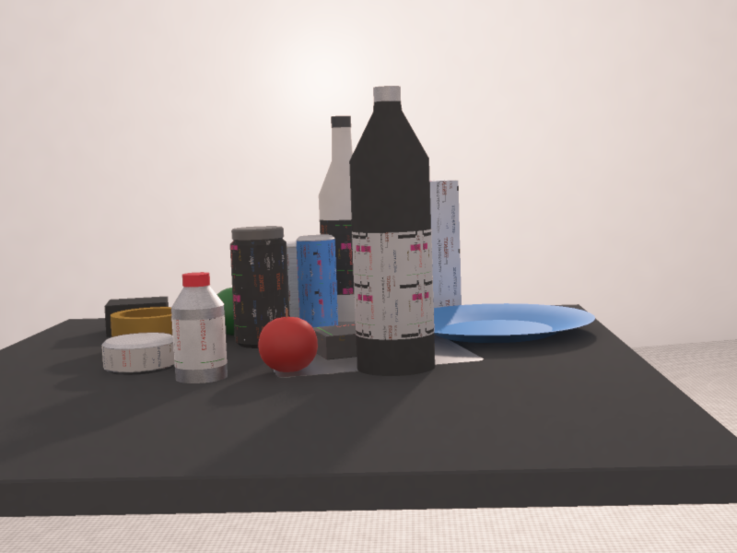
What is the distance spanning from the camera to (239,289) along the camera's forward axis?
3.980ft

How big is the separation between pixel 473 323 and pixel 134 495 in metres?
0.689

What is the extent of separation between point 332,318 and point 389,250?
0.306 meters

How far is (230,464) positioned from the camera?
0.740 meters

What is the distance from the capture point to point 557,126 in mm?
5111

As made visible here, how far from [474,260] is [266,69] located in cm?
147.3

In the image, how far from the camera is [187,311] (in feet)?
3.357

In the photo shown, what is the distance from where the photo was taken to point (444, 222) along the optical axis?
138.2 centimetres

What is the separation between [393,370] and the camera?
1.029m

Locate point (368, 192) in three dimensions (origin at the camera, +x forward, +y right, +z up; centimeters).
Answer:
(101.4, 0.0, 9.0)

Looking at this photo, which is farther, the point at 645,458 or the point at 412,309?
the point at 412,309

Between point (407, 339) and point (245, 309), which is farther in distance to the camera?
point (245, 309)

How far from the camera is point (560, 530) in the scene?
2.750 metres

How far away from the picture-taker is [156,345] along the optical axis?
109.1cm

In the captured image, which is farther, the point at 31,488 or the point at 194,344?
the point at 194,344

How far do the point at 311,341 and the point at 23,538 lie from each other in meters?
2.148

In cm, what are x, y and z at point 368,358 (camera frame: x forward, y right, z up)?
(104.0, -0.1, -9.0)
